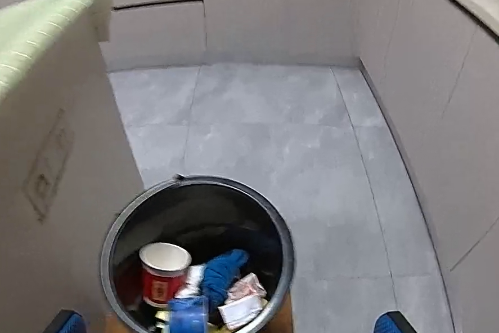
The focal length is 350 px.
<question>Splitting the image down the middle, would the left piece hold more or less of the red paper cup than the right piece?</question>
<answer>more</answer>
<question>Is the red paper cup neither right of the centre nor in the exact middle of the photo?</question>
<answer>yes</answer>
